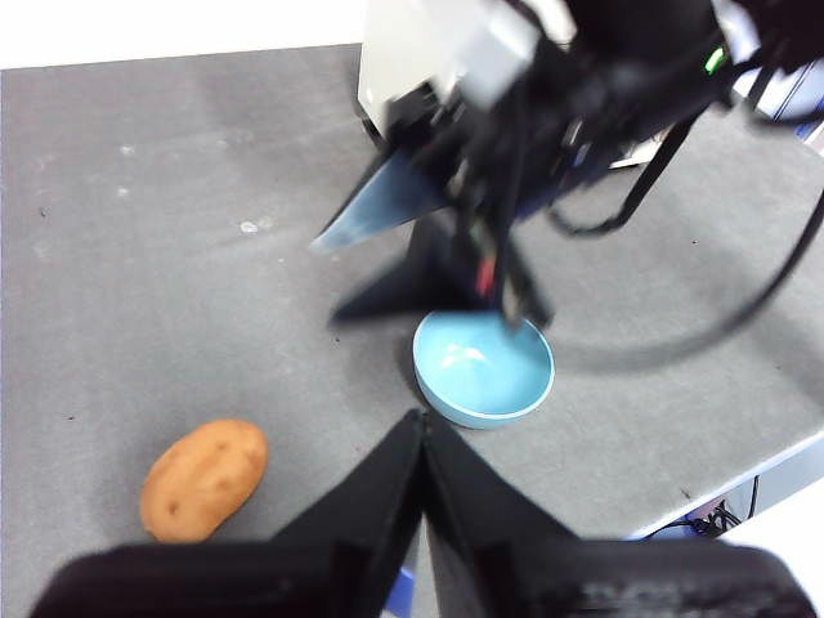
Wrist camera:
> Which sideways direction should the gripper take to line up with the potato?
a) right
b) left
b
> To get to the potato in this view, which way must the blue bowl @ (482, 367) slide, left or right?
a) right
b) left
b
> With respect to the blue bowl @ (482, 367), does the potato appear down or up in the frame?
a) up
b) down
b
